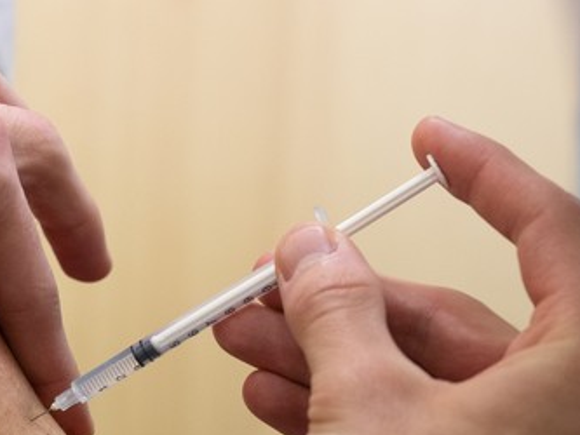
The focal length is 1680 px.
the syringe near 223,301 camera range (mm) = 336
